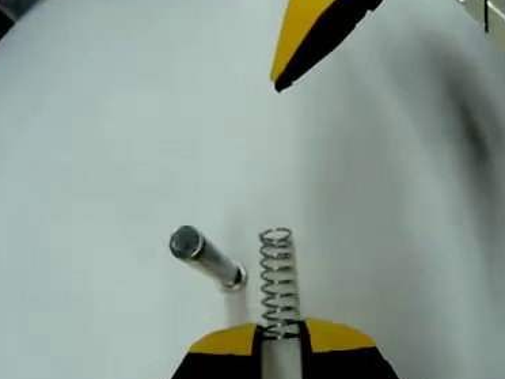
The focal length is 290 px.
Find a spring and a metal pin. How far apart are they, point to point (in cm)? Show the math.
Spring: pixel (281, 314), depth ~ 12.3 cm
Metal pin: pixel (190, 246), depth ~ 8.4 cm
Offset across the image ~ 4.9 cm
Depth offset = 12.3 - 8.4 = 3.9 cm
Straight-line distance = sqrt(offset across the image**2 + depth offset**2) = sqrt(4.9**2 + 3.9**2) = 6.3 cm
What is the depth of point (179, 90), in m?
0.204
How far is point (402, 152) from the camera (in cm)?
15.6
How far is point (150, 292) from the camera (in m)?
0.135
